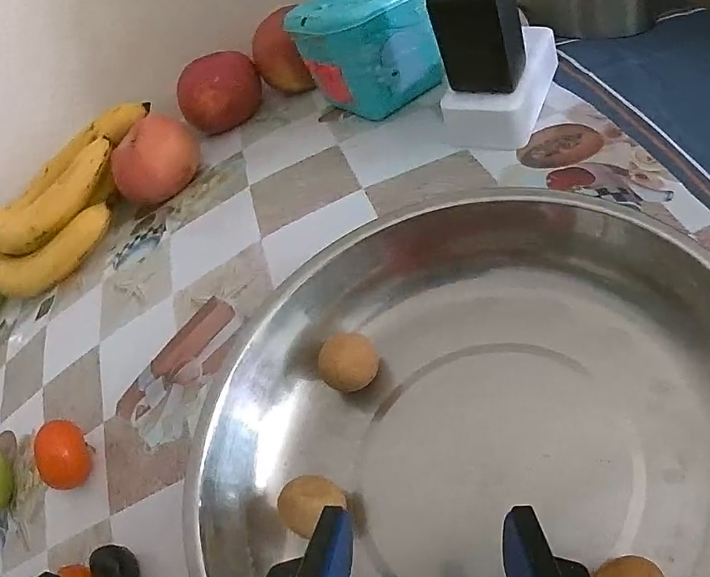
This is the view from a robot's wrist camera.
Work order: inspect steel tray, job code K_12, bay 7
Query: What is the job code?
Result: K_12
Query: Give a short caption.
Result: Gripper over a round metal tray beside fruit
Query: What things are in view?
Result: Bananas, other fruit, small tan balls, metal tray, teal container, black and white blocks
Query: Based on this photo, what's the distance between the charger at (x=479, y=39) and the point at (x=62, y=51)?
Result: approximately 396 mm
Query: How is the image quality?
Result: Slightly soft, with glare on the metal
